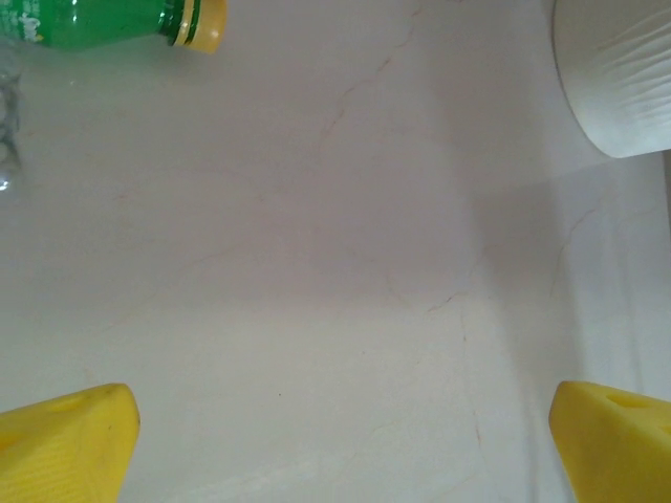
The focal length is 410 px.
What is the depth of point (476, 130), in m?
0.345
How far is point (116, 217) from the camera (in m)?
0.190
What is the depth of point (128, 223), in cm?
19.3
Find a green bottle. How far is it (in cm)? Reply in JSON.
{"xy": [70, 25], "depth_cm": 15.3}
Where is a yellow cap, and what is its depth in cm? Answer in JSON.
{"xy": [203, 18], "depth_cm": 17.9}
